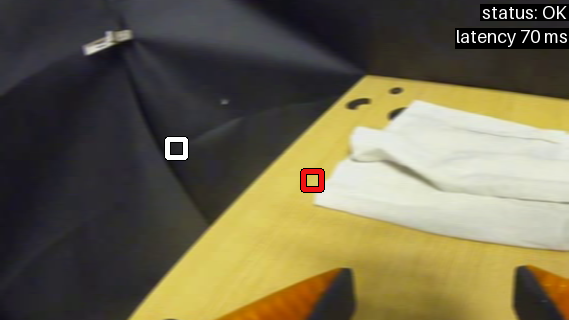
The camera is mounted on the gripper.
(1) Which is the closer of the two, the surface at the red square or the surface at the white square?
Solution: the surface at the red square
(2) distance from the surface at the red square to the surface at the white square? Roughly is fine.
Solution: 44 cm
